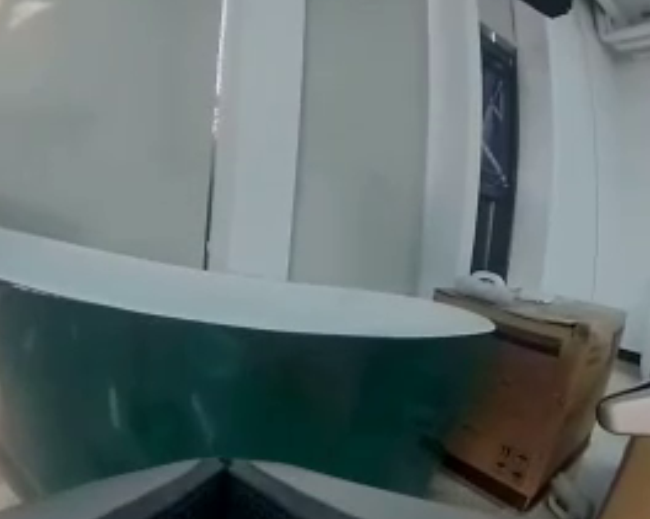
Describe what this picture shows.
A large dark green object with a white top edge stands in a pale room, with a brown cardboard box to its right and part of a gripper at the bottom of the view.

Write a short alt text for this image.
Wrist-camera view of a glossy green and white curved object next to a cardboard box in a light-coloured room.

Range to the spot seen at (180, 367)?
The distance from the camera to the spot seen at (180, 367) is 314 millimeters.

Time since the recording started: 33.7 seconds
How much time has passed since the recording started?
33.7 seconds have passed since the recording started.

In this picture, how far from the camera is point (343, 18)?
The picture puts point (343, 18) at a depth of 1445 millimeters.

Compare the depth of point (473, 62) and point (45, 198). Which is farther?
As for point (473, 62) and point (45, 198), the farther away is point (473, 62).

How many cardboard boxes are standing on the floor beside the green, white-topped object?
There is one cardboard box there.

